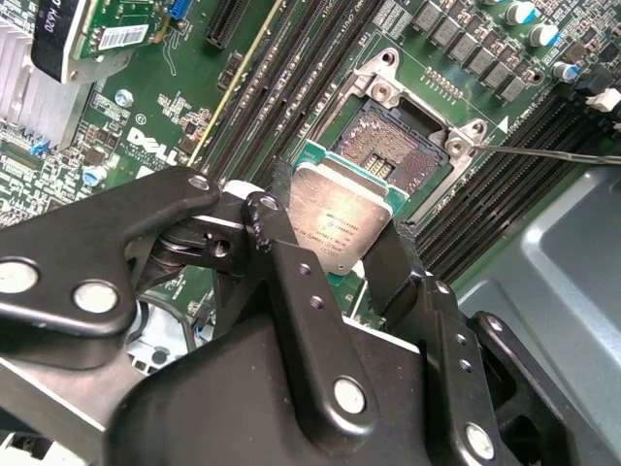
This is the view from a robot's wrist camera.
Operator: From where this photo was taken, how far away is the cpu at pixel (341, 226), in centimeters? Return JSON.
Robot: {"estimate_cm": 14.8}
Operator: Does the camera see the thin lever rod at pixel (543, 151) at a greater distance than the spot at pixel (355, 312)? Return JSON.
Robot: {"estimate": false}
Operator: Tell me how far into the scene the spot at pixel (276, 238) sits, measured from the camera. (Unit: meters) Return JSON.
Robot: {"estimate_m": 0.098}
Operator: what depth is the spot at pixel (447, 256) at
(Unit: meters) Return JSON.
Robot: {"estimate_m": 0.221}
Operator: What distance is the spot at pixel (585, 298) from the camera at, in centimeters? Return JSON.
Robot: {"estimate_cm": 16.9}
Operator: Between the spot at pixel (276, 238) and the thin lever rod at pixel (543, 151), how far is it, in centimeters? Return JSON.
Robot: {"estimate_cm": 11.7}
